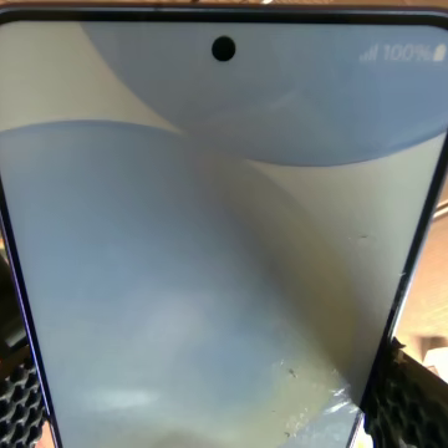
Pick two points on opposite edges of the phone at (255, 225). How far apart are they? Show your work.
Real span ~ 7.7 cm
Opposite edges: (1, 225), (428, 225)
Apparent span = 428 - 1 = 427 px
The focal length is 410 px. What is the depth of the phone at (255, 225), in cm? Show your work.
Depth = focal length * real span / apparent span = 410 * 7.7 / 427 = 7.4 cm
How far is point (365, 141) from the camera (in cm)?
6.5
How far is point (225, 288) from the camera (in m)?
0.079
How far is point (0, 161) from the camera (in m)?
0.068
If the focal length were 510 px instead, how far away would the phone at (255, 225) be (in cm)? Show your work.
Depth = focal length * real span / apparent span = 510 * 7.7 / 427 = 9.2 cm
